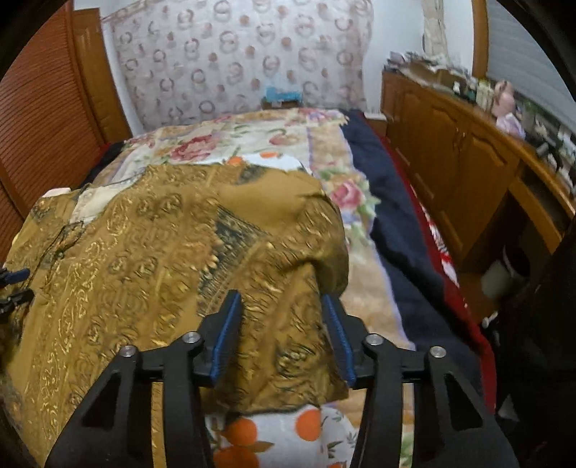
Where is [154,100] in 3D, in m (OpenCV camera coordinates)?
(-1.208, -1.321, 1.552)

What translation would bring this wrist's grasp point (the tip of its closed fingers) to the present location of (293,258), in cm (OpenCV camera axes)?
(0.7, -2.4, 1.8)

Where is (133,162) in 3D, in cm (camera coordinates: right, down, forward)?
(-77.9, -40.4, 92.8)

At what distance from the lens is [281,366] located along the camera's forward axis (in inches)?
4.02

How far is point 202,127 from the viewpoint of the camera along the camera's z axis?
1124 mm

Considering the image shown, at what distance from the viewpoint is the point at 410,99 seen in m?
1.115

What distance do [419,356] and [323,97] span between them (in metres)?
2.003

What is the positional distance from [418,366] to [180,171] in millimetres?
299

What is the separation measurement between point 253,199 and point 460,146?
3.722 feet

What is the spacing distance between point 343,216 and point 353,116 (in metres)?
0.833

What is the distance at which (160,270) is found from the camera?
15.4 centimetres

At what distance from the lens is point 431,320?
342mm

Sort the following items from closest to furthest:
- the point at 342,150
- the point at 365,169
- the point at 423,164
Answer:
the point at 365,169, the point at 342,150, the point at 423,164

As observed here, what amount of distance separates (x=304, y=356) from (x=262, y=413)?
4.3 centimetres

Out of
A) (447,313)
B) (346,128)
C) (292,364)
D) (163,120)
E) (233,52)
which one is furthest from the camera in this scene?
(163,120)

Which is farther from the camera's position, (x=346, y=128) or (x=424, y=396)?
(x=346, y=128)

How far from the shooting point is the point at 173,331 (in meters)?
0.122

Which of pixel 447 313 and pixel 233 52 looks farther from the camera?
pixel 233 52

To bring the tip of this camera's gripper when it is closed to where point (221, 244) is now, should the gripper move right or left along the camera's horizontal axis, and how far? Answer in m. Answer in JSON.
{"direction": "left", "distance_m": 0.046}

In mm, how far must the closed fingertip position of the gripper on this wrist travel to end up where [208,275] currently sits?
54

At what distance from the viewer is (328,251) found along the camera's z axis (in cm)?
15.8

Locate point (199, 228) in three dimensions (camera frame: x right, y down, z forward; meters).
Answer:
(-0.070, -0.009, 0.180)

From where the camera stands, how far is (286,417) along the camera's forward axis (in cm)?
9.4

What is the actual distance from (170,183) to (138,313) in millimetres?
168

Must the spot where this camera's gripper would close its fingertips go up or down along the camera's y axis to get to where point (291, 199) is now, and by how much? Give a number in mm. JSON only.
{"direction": "up", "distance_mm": 70}

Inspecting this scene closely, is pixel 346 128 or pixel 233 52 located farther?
pixel 233 52

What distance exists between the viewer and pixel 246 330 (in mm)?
114
